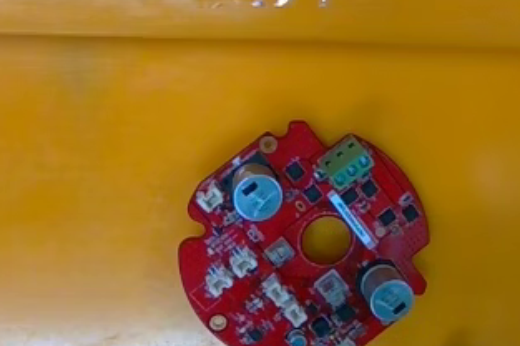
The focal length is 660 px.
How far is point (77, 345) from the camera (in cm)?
25.8
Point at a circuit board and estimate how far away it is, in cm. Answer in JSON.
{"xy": [258, 283], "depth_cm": 23.7}
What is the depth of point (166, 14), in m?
0.153
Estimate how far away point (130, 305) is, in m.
0.253
